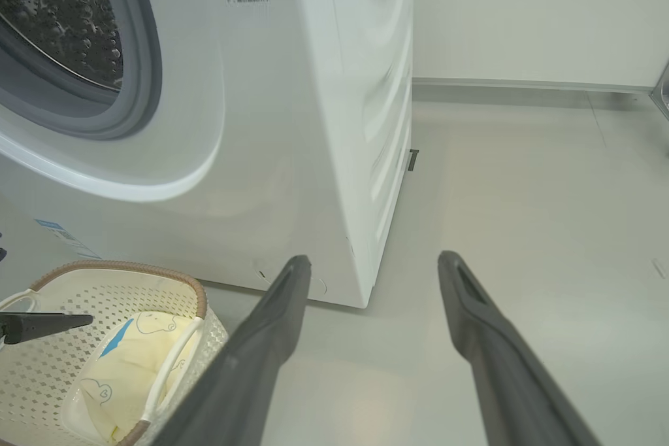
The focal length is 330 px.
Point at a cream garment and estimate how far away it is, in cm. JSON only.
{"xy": [115, 384], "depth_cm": 36.0}
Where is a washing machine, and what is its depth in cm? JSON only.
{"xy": [185, 114], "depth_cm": 29.1}
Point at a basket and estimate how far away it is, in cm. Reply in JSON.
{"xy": [17, 389], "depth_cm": 39.0}
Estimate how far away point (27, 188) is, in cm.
44.2
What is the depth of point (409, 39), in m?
0.552
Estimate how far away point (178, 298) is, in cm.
44.8
